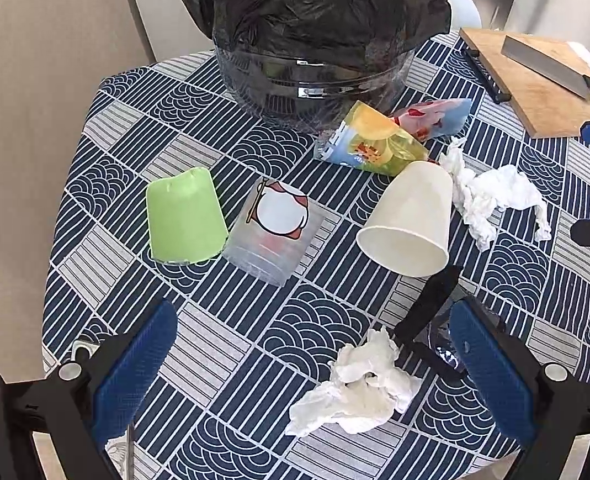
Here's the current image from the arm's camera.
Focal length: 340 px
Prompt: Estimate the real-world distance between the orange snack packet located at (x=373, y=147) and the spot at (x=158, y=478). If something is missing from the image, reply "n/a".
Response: 14.5 in.

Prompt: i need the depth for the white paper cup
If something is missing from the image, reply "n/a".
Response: 9.9 in.

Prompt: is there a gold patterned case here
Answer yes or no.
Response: No.

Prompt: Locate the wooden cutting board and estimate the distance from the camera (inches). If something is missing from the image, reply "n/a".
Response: (x=539, y=89), 15.0 in

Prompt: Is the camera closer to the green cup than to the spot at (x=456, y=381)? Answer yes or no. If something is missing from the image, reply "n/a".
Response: No.

